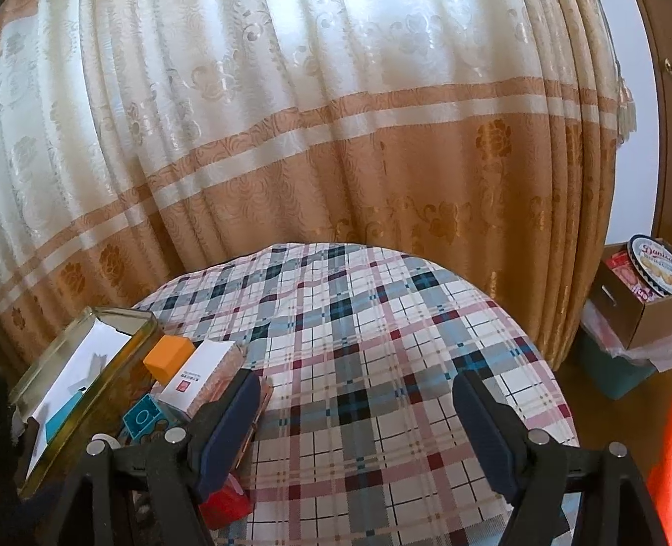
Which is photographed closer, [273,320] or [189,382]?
[189,382]

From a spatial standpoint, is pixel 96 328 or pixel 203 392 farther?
pixel 96 328

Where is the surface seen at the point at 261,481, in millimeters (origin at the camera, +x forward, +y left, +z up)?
(150, 48, -126)

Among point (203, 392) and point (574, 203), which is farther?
point (574, 203)

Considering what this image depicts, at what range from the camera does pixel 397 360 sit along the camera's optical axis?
0.670 ft

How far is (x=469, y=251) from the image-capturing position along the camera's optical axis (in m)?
0.57

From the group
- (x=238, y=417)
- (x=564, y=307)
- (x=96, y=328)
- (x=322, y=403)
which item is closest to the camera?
(x=238, y=417)

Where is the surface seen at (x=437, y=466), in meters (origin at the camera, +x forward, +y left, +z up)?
(0.128, -0.051, -0.100)

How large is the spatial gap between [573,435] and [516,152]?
1.698ft

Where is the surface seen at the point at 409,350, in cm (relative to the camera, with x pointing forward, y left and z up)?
(20.8, -5.2, -5.5)

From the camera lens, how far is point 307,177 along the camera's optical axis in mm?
411

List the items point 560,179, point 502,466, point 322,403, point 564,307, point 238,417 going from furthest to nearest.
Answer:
point 564,307 → point 560,179 → point 322,403 → point 238,417 → point 502,466

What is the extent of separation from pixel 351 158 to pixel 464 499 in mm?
434

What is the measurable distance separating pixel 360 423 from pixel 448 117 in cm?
47.1

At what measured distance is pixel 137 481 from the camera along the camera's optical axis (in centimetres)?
5.6

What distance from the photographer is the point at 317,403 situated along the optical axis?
194mm

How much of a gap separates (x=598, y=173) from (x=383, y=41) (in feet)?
1.53

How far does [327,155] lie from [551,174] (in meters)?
0.39

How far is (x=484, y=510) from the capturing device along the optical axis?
97 mm

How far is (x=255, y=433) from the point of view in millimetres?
185

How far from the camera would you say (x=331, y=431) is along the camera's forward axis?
0.563 feet

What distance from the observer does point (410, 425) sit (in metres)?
0.16

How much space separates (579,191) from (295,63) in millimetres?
557
